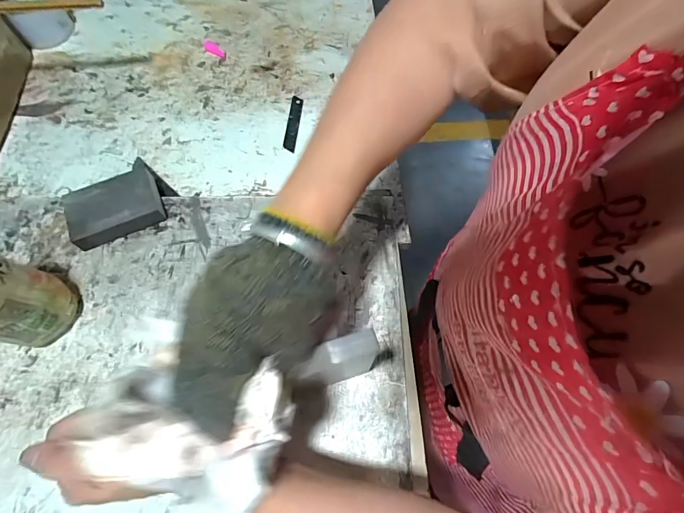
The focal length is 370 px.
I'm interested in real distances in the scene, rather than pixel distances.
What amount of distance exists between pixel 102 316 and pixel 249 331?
29.4cm

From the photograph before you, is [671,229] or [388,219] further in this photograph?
[388,219]

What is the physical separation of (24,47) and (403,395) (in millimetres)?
775

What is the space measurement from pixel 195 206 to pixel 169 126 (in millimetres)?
163

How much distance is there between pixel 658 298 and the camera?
0.137 meters

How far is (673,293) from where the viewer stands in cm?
13.3

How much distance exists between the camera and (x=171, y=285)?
42.0cm

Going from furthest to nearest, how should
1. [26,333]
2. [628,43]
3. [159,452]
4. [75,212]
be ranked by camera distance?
[75,212] → [26,333] → [159,452] → [628,43]

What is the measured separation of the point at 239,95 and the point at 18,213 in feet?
1.072

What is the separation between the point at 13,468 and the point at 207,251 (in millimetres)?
267

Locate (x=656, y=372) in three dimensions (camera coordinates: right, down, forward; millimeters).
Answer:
(107, 39, 127)

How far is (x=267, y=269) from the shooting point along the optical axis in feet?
0.715

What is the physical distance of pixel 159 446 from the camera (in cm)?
21.2

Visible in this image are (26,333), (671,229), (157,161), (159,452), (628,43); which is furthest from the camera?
(157,161)

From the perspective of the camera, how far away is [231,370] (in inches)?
7.90

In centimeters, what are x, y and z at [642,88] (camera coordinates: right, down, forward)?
(12.3, -6.9, 15.2)

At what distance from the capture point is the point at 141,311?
1.336 ft

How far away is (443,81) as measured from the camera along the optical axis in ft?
0.807

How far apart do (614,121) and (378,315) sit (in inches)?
11.08

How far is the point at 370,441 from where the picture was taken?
35.4 cm

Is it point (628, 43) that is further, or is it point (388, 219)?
point (388, 219)

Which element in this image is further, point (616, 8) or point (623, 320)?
point (616, 8)

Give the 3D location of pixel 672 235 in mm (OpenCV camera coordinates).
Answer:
(117, -8, 132)
